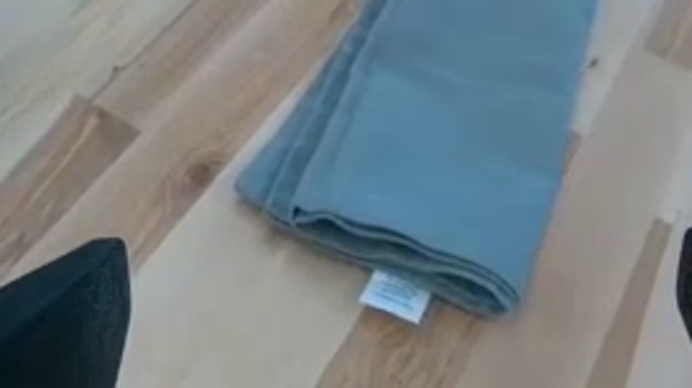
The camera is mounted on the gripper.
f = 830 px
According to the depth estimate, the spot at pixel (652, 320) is 35.4 cm from the camera.
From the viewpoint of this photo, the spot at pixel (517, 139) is 38.5 cm away.
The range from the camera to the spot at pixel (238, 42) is 42.2 cm.
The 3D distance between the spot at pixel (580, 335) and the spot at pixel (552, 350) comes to 1.5 cm.
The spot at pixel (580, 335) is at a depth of 34.8 cm.
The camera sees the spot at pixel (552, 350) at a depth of 34.3 cm.
